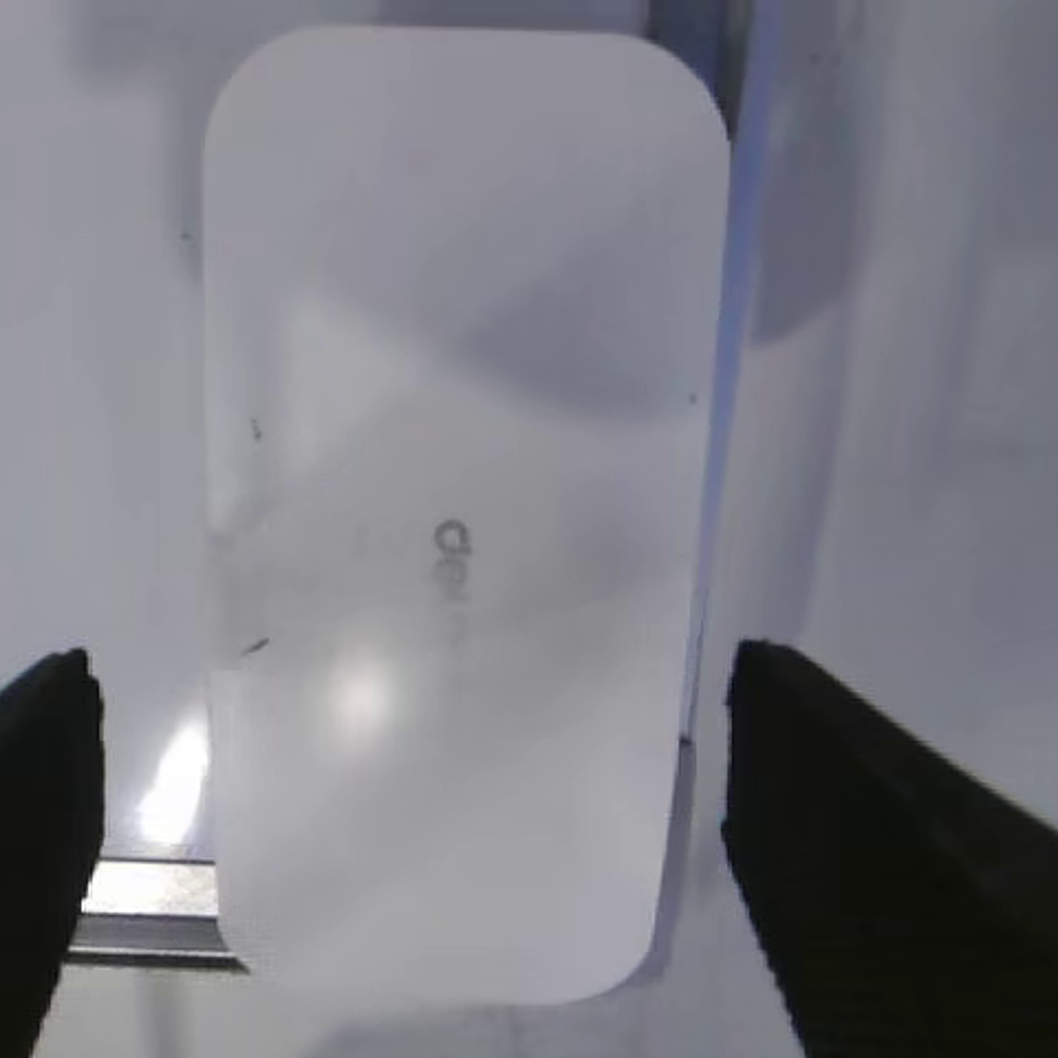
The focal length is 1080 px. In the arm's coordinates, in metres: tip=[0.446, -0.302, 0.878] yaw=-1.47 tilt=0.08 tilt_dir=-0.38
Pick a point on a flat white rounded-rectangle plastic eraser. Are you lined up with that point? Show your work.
Flat white rounded-rectangle plastic eraser: pixel (461, 508)
Where the gripper would land: (404, 648)
Gap right in the picture ≈ 0.007 m
Gap up in the picture ≈ 0.017 m
Picture right, in the arm's axes = (cos(yaw), sin(yaw)) = (cos(-1.47), sin(-1.47)) = (0.101, -0.995)
Picture up, in the arm's axes = (-sin(yaw), cos(yaw)) = (0.995, 0.101)
Move = gap right × picture right + gap up × picture up = 0.007 × (0.101, -0.995) + 0.017 × (0.995, 0.101) = (0.018, -0.005) m
New position = tip + move = (0.446, -0.302) + (0.018, -0.005) = (0.464, -0.307) m
Length of the move = √(0.018² + (-0.005)²) = 0.019 m
Lined up (within 0.02 m)? 0.019 < 0.02, so yes
